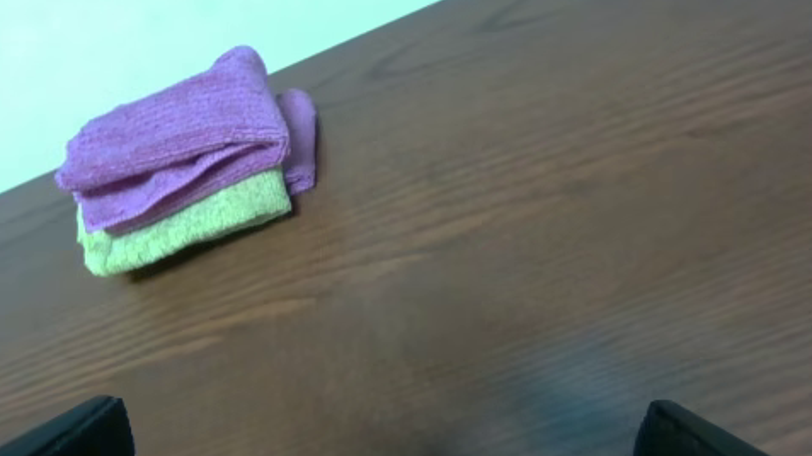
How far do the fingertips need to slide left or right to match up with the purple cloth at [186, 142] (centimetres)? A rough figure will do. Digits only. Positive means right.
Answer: -12
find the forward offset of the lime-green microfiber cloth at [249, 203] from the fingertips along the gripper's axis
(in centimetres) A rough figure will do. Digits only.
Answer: 28
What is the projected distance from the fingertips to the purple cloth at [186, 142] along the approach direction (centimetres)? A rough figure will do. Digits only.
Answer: 27
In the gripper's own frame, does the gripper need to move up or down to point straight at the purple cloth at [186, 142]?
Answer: down
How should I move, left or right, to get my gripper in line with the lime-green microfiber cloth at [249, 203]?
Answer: left
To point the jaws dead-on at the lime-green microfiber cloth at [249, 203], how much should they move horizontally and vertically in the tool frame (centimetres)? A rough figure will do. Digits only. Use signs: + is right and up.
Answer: -9, -8
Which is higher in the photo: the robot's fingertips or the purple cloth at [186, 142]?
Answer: the purple cloth at [186, 142]
